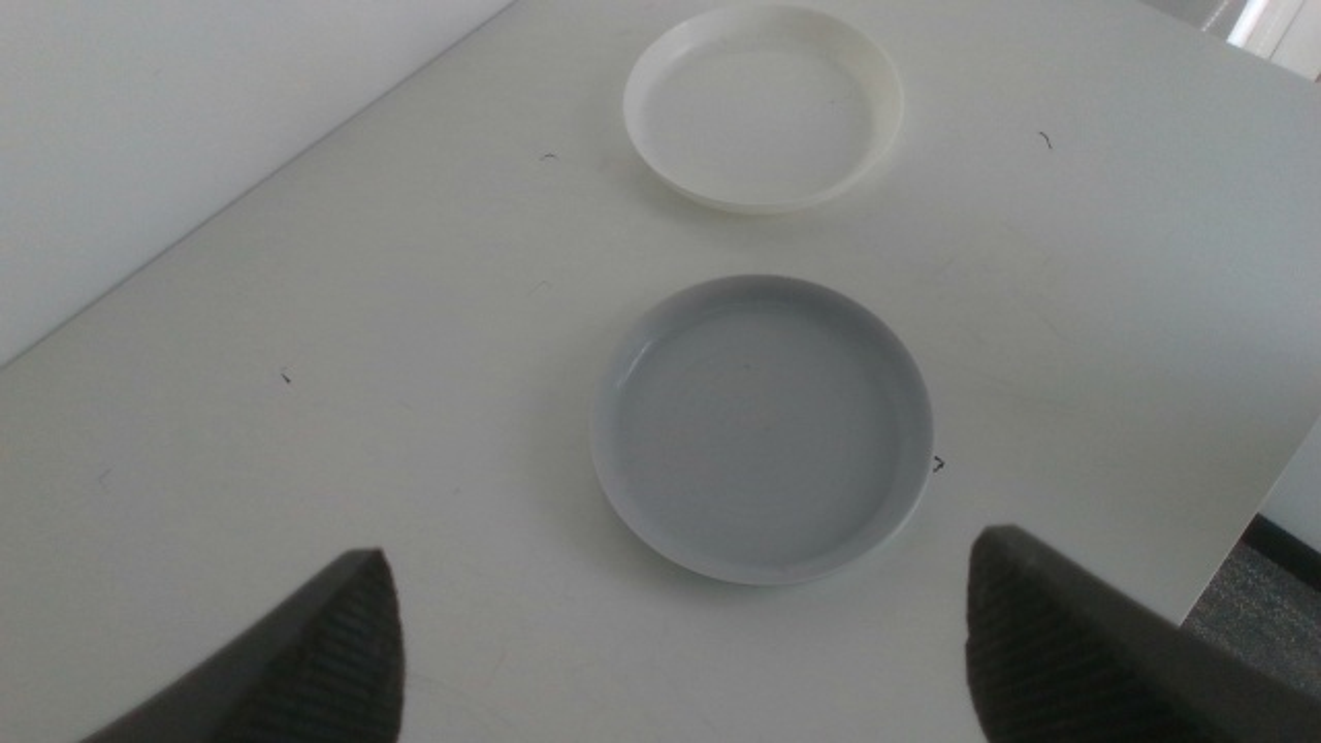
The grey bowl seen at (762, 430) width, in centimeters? ~18.2 centimeters
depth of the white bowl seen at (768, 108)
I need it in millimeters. ~678 millimeters
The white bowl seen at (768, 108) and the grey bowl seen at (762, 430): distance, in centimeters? ~27.3 centimeters
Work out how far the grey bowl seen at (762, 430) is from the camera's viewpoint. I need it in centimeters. ~52.4 centimeters
